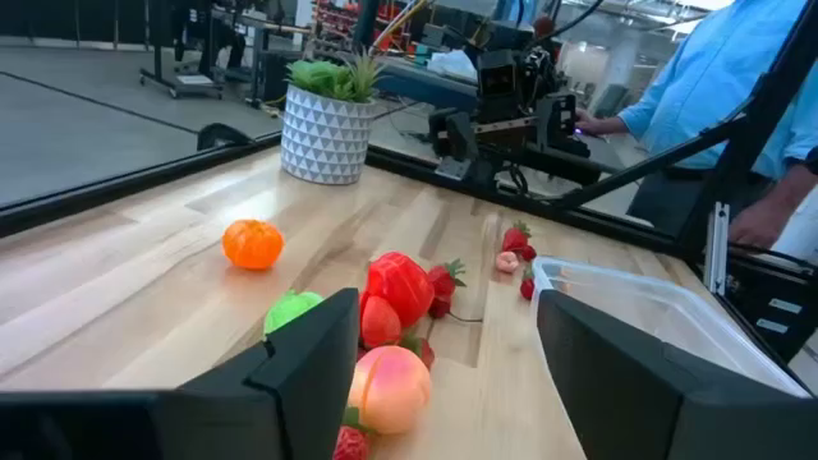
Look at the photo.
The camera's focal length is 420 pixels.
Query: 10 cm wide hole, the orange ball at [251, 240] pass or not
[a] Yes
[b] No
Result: [a] Yes
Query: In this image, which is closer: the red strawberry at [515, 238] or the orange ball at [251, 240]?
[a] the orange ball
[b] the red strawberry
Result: [a] the orange ball
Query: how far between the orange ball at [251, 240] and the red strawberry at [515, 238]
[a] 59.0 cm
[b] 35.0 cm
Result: [b] 35.0 cm
